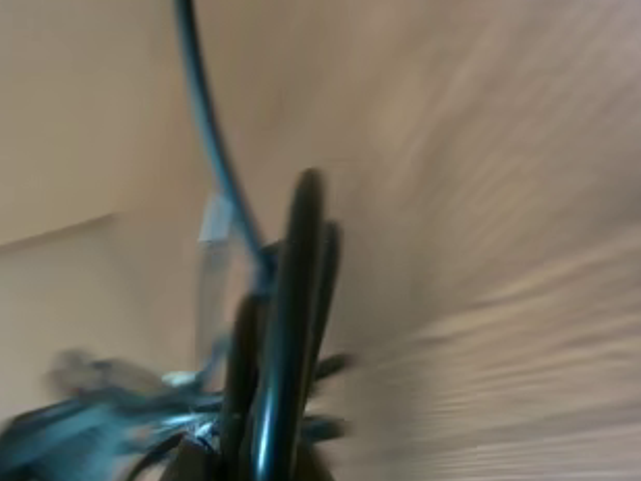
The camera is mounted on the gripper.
**depth from camera for point 581,372
a. 13.8 inches
b. 8.0 inches
c. 4.6 inches
d. 23.7 inches**
a

**Who's closer to the camera, point 235,162 or point 343,54?
a. point 343,54
b. point 235,162**
a

**What's the z-distance of point 67,90 from the camera?
a. 27.0 inches
b. 58.3 inches
c. 5.8 inches
d. 12.6 inches**
a

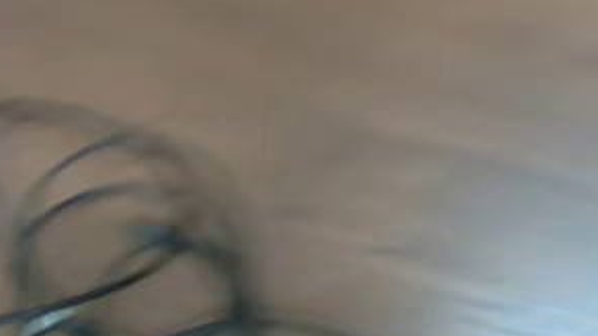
**depth from camera for point 111,9
a. 8.8 inches
b. 31.3 inches
c. 13.4 inches
d. 20.5 inches**
d

**What's the z-distance of point 529,162 from the camera?
a. 78.2 inches
b. 37.0 inches
c. 17.5 inches**
c

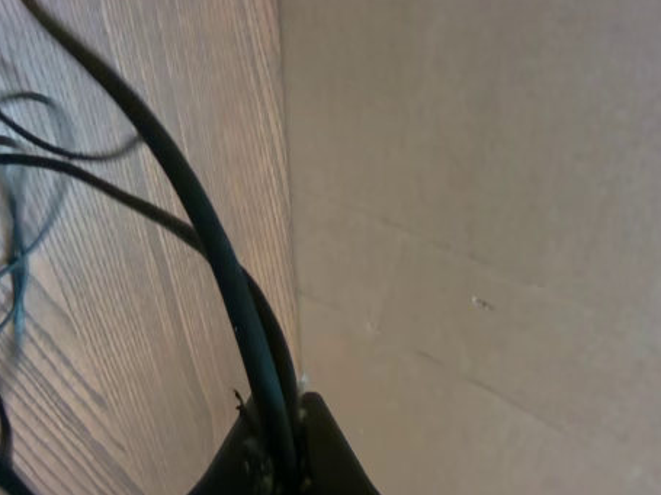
**depth from camera for point 379,166
a. 17.0 inches
b. 8.8 inches**
a

**What's the z-distance of point 416,228 from the camera?
a. 9.9 inches
b. 17.2 inches**
b

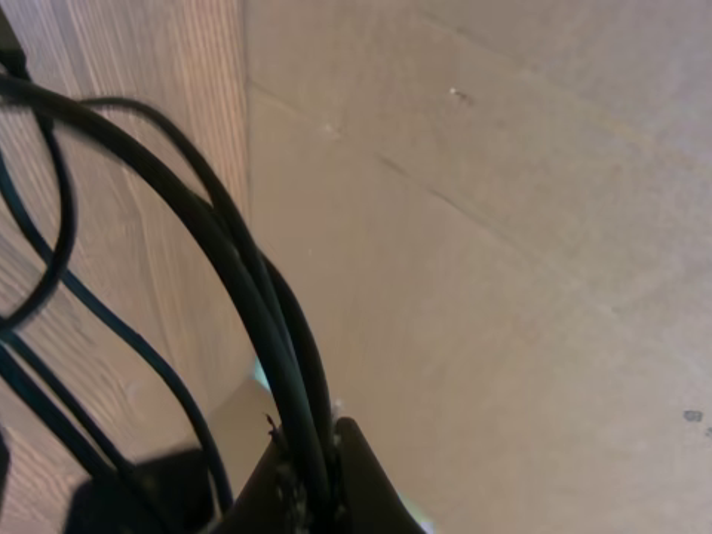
**depth from camera for point 653,460
a. 18.9 inches
b. 56.2 inches
c. 10.9 inches
d. 32.6 inches**
a

**What's the z-distance of point 585,123 from the camera?
a. 6.2 inches
b. 12.9 inches**
b

